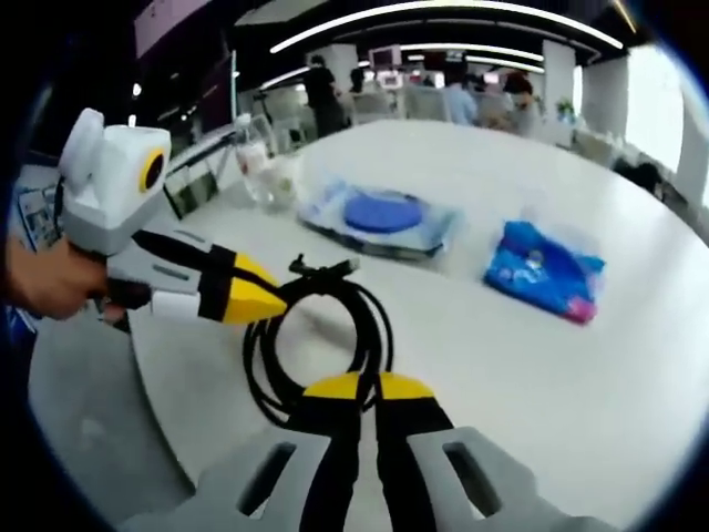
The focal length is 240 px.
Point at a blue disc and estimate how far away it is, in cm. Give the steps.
Location: (388, 211)
Opposite edges: (343, 213), (422, 213)
Span in the image = 422 - 343 = 79 px
Real span ≈ 10.3 cm
Distance from the camera = focal length · real span / span in the image = 240 · 10.3 / 79 = 31.3 cm
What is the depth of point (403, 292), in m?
0.217
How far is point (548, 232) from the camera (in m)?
0.251
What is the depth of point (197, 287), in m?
0.114
